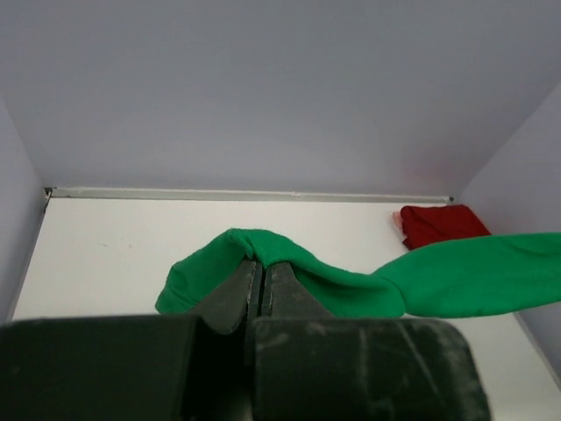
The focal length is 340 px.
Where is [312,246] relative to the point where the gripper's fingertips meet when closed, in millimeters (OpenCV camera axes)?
(79, 60, 706)

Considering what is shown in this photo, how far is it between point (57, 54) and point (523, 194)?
1.096m

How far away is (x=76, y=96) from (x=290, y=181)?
1.698ft

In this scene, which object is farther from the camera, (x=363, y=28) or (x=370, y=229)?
(x=370, y=229)

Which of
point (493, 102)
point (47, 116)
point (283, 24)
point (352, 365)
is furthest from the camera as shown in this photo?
point (493, 102)

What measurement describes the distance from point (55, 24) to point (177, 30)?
18.9cm

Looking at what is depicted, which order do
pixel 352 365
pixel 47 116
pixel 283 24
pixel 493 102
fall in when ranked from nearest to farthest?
1. pixel 352 365
2. pixel 283 24
3. pixel 47 116
4. pixel 493 102

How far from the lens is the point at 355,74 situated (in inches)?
27.77

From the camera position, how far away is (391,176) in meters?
0.981

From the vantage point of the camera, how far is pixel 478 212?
1045mm

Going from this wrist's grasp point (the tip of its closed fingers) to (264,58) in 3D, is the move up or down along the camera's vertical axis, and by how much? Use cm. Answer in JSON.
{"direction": "up", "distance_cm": 31.5}

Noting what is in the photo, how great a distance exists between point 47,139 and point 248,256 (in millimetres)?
769

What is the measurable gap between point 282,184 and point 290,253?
31.73 inches

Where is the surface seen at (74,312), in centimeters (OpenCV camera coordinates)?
(-38.7, 18.1, 63.2)

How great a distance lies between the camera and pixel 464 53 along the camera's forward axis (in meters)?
0.708

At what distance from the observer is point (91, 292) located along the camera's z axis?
0.663 metres

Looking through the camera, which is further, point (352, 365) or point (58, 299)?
point (58, 299)

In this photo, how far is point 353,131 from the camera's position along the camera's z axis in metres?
0.827

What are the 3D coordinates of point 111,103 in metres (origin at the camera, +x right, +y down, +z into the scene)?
(-0.336, -0.220, 0.667)

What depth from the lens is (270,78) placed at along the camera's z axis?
68.3 centimetres

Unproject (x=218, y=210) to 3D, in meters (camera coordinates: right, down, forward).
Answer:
(-0.162, -0.014, 0.864)

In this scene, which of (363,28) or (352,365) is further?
(363,28)

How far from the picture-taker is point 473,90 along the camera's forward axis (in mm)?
788

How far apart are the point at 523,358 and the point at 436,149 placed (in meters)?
0.546

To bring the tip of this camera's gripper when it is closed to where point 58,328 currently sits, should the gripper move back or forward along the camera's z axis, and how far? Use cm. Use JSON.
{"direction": "back", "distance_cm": 11.6}

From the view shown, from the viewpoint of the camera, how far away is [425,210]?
936 millimetres

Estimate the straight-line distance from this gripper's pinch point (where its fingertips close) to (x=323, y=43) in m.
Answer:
0.606
